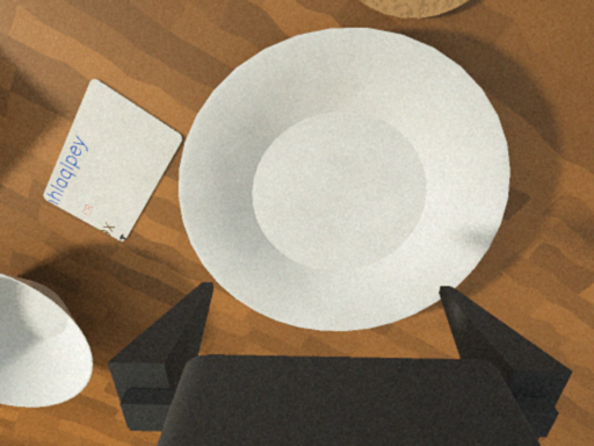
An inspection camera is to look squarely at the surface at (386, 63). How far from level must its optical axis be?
70 deg
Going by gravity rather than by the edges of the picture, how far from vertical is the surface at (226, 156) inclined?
70 deg
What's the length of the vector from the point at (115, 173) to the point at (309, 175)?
11 cm
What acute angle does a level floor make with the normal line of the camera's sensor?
62 deg
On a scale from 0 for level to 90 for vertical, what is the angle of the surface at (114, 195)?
0 deg
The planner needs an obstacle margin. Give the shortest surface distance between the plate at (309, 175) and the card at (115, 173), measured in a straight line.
2 cm
